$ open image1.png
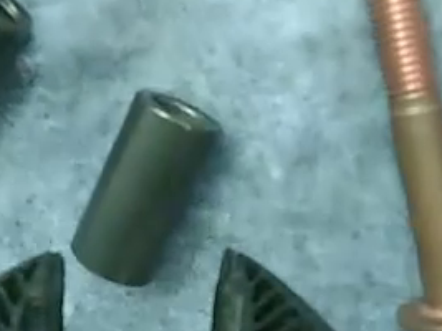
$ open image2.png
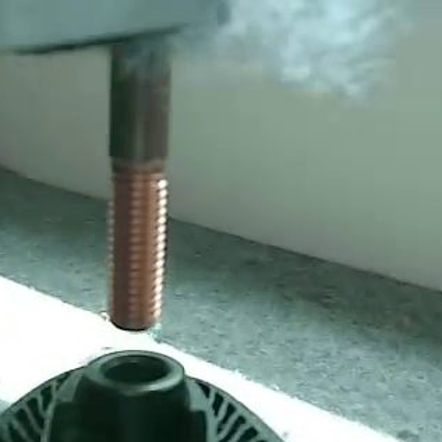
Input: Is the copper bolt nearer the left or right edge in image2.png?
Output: left
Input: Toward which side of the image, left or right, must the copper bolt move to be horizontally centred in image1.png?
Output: left
